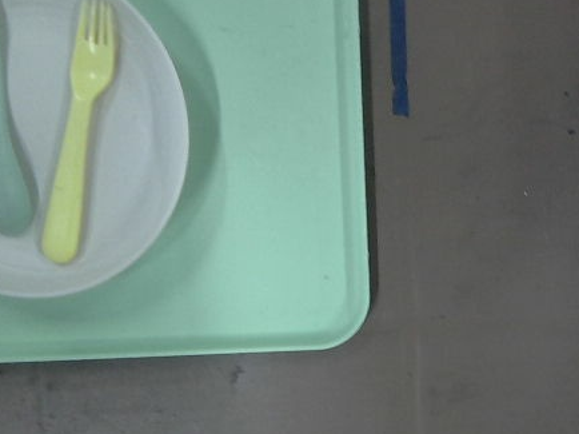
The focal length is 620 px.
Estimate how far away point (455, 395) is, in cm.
41.7
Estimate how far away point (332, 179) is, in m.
0.396
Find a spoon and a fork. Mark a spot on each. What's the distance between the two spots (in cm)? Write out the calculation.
Spoon: pixel (2, 187), depth: about 39.2 cm
Fork: pixel (94, 58), depth: about 37.5 cm
Gap in the image plane: about 10.0 cm
Depth gap = 39.2 - 37.5 = 1.7 cm
Distance = sqrt(gap in the image plane^2 + depth gap^2) = sqrt(10.0^2 + 1.7^2) = 10.1 cm
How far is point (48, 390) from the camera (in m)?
0.413
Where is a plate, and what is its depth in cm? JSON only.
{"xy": [140, 131], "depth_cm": 39.0}
